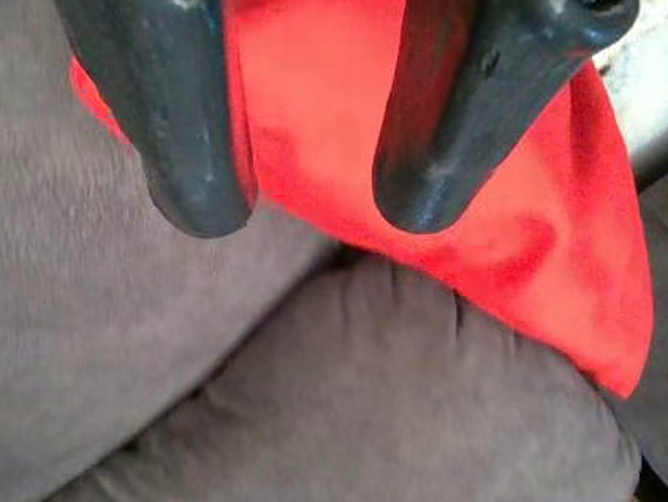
[request] Tell me how far into the scene the spot at pixel (565, 420) sits, measured from the camera.
[reply] approx. 35.5 cm
[request] Depth estimate for the spot at pixel (578, 401), please.
[reply] approx. 36.6 cm
[request] Need to know the nearer one: the spot at pixel (100, 211) or the spot at pixel (496, 290).
[reply] the spot at pixel (100, 211)
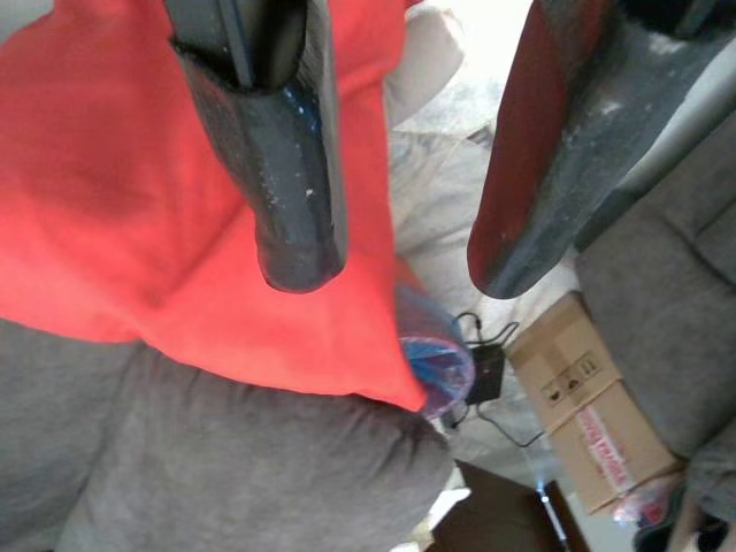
[request] Tell me how far into the scene the spot at pixel (135, 232) sits, measured from the camera.
[reply] approx. 24.5 cm
[request] Depth estimate for the spot at pixel (380, 423), please.
[reply] approx. 34.2 cm
[request] Need to know the nearer one: the spot at pixel (266, 270) or the spot at pixel (380, 413).
[reply] the spot at pixel (266, 270)
